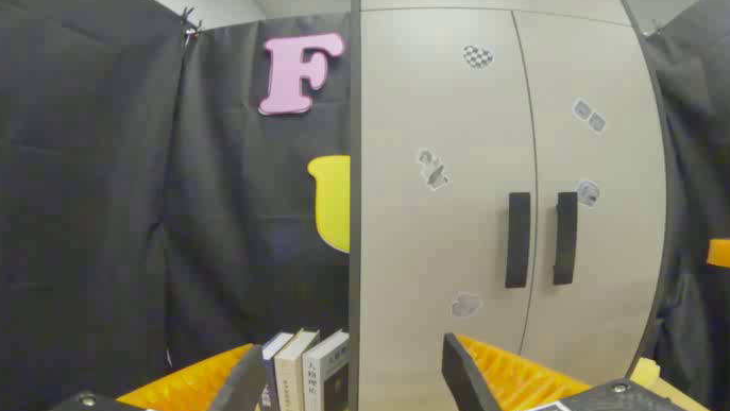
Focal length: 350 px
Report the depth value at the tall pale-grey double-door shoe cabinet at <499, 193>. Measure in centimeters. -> 47.9
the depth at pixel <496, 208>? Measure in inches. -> 18.9
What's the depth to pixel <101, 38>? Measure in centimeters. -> 67.9
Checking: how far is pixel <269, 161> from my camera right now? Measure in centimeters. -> 104.4
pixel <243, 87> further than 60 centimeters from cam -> Yes.
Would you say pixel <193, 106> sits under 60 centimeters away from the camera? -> No.
